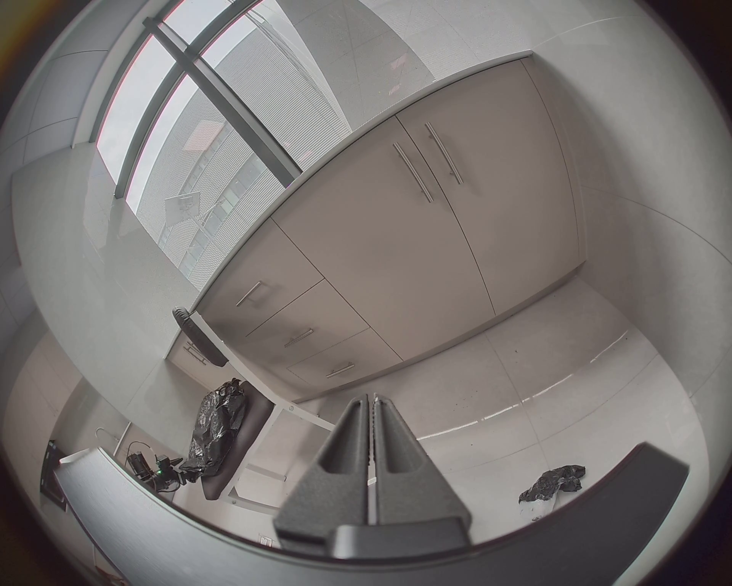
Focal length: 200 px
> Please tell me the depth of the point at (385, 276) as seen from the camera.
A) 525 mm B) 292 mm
A) 525 mm
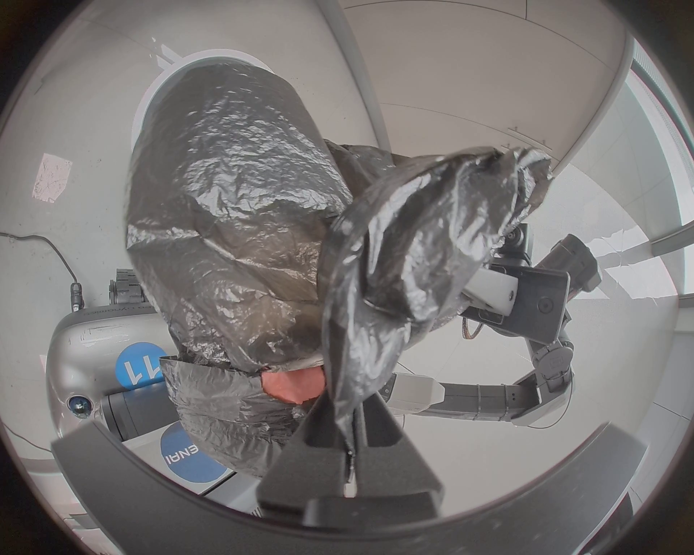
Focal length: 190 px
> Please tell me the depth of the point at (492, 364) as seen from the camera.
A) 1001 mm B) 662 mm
B) 662 mm
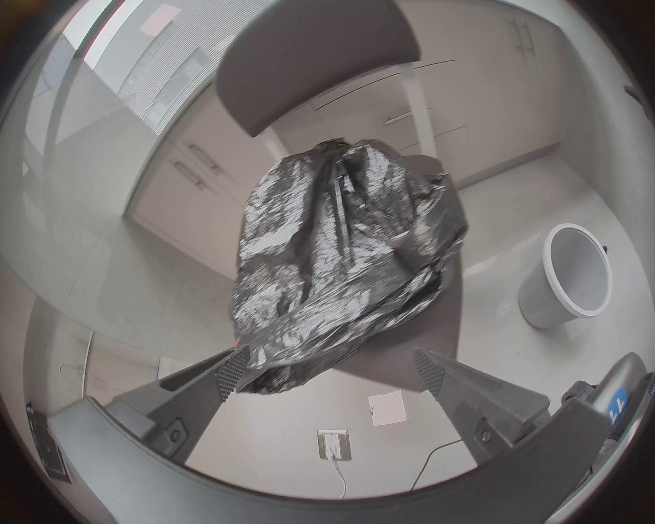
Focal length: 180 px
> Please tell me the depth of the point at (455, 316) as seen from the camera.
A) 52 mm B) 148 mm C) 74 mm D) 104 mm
B) 148 mm
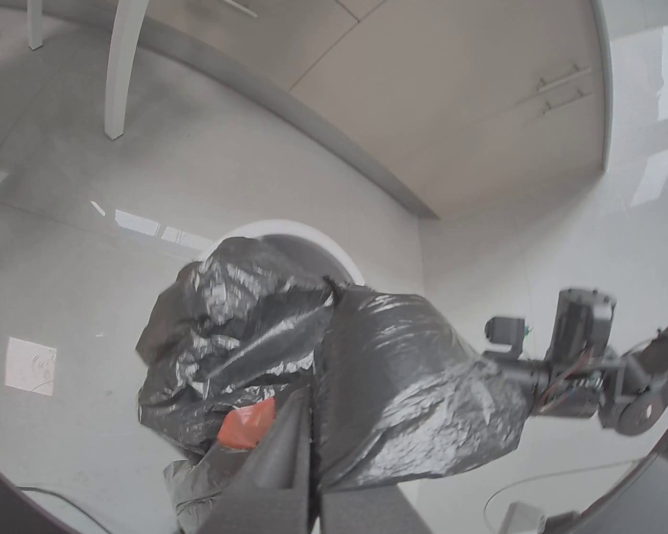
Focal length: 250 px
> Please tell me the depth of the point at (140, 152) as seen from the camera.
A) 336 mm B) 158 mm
A) 336 mm
